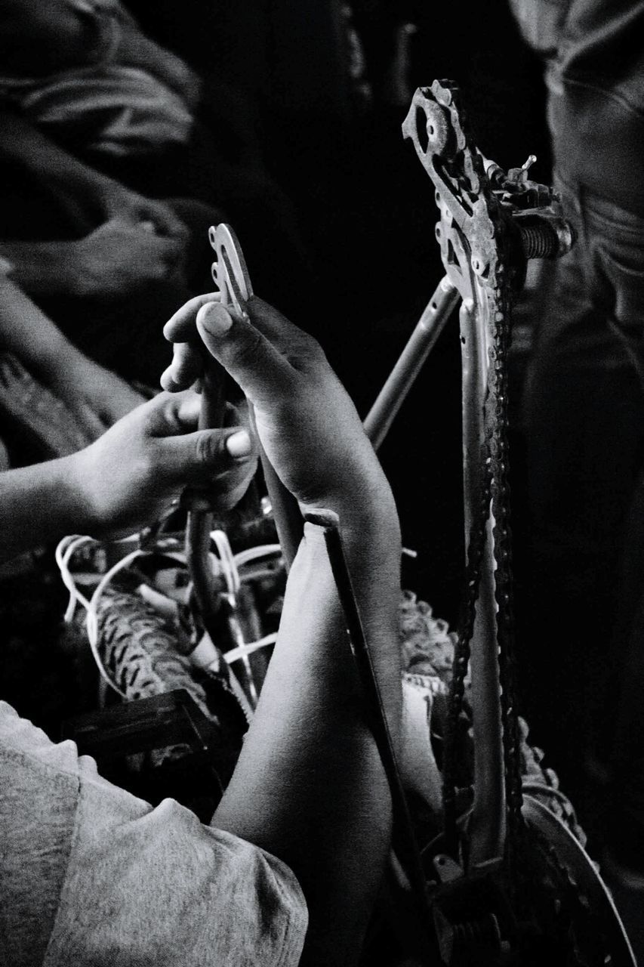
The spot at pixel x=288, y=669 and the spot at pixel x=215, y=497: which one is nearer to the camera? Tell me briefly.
Looks like the spot at pixel x=288, y=669.

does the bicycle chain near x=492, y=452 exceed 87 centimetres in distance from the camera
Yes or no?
no

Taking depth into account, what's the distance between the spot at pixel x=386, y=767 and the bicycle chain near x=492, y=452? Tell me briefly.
Roughly 19.5 centimetres in a straight line.

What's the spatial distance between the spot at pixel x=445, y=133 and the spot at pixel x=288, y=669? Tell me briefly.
Best guess: 33.9 centimetres.

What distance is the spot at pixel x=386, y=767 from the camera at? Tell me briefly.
Close to 68.4 centimetres.

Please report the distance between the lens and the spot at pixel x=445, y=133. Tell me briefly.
Approximately 71.6 centimetres.

